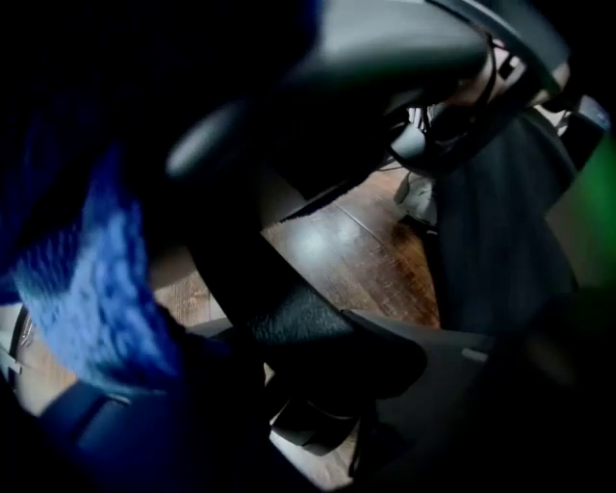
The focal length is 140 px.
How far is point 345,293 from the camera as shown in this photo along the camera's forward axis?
0.146 m

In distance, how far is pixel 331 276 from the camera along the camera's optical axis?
160 mm

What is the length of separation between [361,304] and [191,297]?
19.5 centimetres

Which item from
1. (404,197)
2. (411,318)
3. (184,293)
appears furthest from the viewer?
(404,197)

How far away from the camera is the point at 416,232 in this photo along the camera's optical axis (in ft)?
0.682

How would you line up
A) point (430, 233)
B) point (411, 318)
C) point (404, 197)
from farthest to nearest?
point (430, 233), point (404, 197), point (411, 318)

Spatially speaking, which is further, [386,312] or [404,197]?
[404,197]

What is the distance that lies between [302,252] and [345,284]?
6.7 centimetres

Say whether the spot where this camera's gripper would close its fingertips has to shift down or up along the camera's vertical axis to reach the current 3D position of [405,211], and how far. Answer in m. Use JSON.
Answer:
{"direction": "up", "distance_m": 0.101}

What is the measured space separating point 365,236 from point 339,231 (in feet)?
0.128

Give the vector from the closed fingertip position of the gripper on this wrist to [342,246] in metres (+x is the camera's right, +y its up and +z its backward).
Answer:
(0.036, 0.049, -0.083)

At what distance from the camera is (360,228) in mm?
217

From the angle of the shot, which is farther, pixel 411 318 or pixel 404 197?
pixel 404 197

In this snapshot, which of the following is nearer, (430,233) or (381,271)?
(381,271)

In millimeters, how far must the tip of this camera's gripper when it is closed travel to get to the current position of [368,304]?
58

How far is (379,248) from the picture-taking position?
18.7 cm

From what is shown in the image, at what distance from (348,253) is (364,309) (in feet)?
0.242

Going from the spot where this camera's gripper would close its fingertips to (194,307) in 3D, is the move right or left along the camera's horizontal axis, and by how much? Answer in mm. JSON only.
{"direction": "left", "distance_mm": 138}

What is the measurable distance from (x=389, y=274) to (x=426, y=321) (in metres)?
0.066

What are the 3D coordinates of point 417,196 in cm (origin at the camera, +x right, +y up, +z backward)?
(14.2, 6.1, -16.1)

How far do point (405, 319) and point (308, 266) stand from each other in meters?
0.120

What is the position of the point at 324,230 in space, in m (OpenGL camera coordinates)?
(0.023, 0.019, -0.217)

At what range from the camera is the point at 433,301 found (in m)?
0.127

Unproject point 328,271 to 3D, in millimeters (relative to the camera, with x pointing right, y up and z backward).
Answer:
(23, -33, -166)

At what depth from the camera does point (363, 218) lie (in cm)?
23.7

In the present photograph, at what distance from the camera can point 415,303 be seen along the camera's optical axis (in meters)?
0.130

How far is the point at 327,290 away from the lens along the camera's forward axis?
14.9 cm
